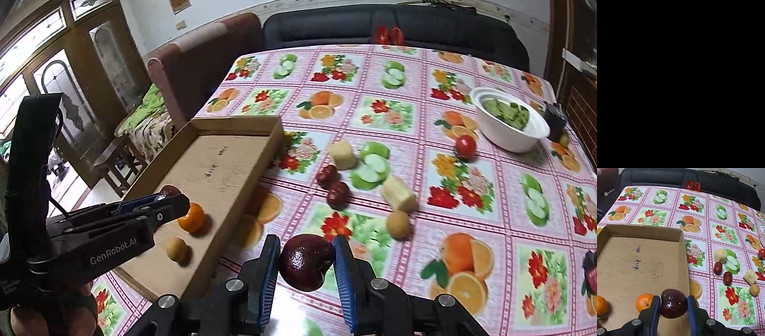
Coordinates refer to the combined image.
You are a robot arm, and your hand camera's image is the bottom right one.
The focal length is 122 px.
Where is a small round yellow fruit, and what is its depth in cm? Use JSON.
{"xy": [754, 289], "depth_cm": 22.5}
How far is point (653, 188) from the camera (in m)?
0.419
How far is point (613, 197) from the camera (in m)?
1.083
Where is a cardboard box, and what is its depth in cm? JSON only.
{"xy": [632, 265], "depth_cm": 24.4}
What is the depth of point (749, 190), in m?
1.070
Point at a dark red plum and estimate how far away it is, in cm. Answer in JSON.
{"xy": [673, 303], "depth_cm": 11.0}
